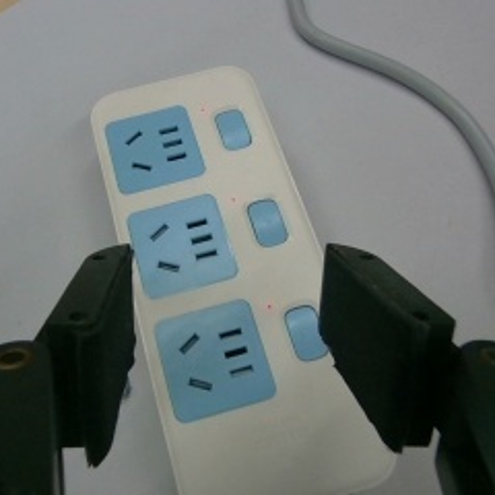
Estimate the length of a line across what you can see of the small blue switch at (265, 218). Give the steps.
Real span ≈ 1.8 cm
Opposite edges: (259, 200), (274, 245)
Span in pixels = √((274 − 259)² + (245 − 200)²) = 47 px
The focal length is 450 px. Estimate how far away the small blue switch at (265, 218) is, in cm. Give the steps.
Depth = focal length × real span / span in pixels = 450 × 1.8 / 47 = 17.2 cm
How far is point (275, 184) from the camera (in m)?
0.172
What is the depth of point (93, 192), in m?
0.207
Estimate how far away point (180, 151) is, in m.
0.178
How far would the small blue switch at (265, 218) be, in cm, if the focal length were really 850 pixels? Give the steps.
Depth = focal length × real span / span in pixels = 850 × 1.8 / 47 = 32.6 cm
